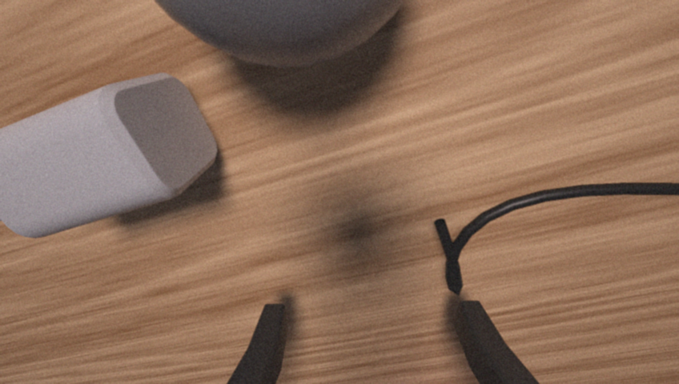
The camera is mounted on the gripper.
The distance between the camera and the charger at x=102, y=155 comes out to 7.0 centimetres.
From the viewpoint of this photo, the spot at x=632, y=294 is 12.6 centimetres away.
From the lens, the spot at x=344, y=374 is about 16.1 centimetres away.
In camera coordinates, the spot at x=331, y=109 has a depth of 9.8 centimetres.
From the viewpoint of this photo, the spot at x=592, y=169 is 10.2 centimetres away.
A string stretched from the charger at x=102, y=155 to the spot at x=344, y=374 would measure 14.8 centimetres.
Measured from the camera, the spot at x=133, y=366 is 16.9 centimetres away.
